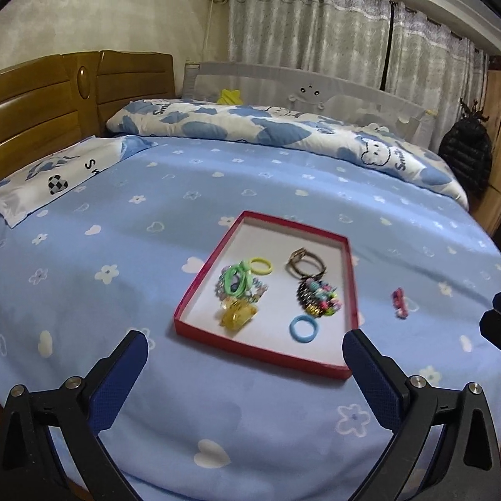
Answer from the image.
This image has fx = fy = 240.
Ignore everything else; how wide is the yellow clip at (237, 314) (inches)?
Around 1.2 in
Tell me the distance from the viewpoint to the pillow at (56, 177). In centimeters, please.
Around 53.5 cm
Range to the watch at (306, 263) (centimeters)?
Around 40.0 cm
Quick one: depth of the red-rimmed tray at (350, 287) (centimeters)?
Around 34.2 cm
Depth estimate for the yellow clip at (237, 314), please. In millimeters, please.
Around 275 mm
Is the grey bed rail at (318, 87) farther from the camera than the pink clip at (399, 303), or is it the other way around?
The grey bed rail
